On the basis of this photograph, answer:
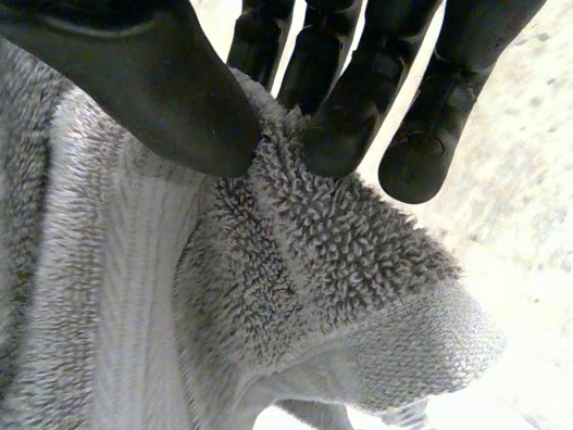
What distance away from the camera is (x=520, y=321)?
555mm

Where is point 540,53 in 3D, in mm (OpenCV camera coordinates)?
(314, -200, 528)

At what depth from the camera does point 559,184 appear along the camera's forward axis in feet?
1.725

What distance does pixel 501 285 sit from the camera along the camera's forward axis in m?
0.565

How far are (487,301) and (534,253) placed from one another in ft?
0.282

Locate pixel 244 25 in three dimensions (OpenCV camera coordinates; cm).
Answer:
(-1.4, -6.3, 13.9)

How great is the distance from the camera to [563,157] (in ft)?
1.711

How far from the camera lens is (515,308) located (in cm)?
55.7

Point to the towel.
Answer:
[289,261]

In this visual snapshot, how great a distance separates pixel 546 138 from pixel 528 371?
295 millimetres

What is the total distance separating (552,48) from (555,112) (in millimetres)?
79

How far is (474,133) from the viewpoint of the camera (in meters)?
0.573

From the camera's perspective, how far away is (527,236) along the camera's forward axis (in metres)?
0.546

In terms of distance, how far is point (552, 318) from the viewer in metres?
0.536

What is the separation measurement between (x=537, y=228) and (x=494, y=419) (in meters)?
0.238
